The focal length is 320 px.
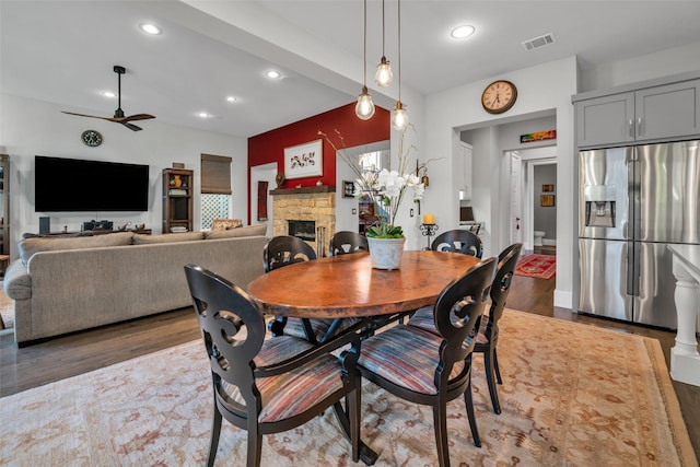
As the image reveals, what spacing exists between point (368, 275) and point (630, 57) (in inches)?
155

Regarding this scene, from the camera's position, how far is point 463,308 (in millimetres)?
1117

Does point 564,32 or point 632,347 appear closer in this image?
point 632,347

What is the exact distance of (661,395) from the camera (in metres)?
1.78

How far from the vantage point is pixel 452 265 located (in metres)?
1.89

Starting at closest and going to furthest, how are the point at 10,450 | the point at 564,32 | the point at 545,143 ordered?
the point at 10,450
the point at 564,32
the point at 545,143

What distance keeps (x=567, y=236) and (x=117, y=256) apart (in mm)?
4512

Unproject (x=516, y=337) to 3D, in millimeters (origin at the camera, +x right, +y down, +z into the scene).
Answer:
(1365, 850, 2600)

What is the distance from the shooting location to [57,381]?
6.39ft

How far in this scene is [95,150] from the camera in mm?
5688

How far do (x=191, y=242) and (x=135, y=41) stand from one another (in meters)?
2.12

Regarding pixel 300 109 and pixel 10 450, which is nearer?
pixel 10 450

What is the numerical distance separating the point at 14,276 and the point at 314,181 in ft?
14.0

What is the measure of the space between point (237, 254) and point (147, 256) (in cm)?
92

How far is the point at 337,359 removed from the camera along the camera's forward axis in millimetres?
1272

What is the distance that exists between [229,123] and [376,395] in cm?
612

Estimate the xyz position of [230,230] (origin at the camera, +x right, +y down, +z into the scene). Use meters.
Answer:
(-1.41, -0.04, 3.75)

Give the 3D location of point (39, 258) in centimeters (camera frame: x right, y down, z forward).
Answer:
(-240, 19, 246)

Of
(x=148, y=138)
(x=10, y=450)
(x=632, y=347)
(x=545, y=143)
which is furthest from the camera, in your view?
(x=148, y=138)

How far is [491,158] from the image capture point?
5.63m

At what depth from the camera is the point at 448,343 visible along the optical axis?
1.09 m

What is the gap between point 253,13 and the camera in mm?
2441
